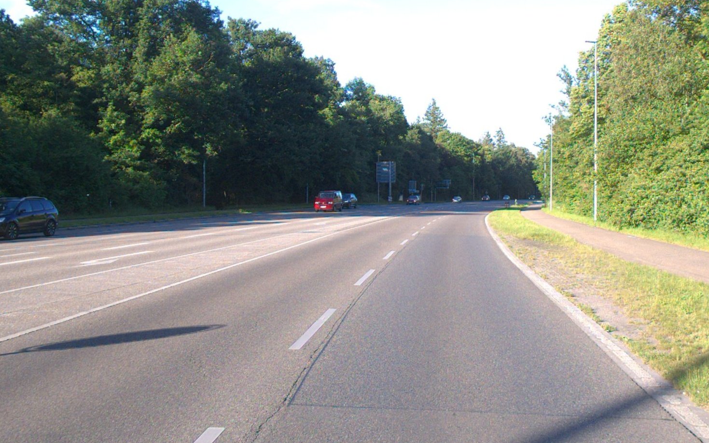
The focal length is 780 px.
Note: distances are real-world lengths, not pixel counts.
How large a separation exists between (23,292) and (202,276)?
11.1 feet

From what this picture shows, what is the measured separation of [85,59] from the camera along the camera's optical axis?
6147cm

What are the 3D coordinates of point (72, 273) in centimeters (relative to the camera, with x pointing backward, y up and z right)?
(-1596, -99, -561)

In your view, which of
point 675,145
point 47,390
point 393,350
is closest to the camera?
point 47,390

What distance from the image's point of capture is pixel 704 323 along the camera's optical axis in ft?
32.1

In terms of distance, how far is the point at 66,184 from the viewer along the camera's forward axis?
50975mm

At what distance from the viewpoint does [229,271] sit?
16401 mm

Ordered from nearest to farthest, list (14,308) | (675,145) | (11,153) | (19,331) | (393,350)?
(393,350) < (19,331) < (14,308) < (675,145) < (11,153)

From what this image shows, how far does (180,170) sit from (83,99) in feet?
35.7

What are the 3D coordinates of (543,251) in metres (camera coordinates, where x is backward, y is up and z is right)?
(-25.22, -0.93, 6.16)

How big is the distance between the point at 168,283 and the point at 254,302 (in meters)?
2.89

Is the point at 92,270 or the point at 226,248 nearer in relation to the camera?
the point at 92,270

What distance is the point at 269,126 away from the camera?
7618cm

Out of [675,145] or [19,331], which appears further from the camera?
[675,145]

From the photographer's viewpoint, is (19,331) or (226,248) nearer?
(19,331)

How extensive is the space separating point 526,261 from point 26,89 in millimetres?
49977

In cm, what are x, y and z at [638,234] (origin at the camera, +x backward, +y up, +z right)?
(-3073, -51, 1140)

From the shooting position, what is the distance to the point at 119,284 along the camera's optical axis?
13914mm

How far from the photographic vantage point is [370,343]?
28.3 ft

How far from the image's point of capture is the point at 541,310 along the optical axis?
11225 mm

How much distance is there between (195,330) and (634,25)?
124 ft

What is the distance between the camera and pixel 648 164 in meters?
35.2

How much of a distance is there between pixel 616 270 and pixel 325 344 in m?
11.3
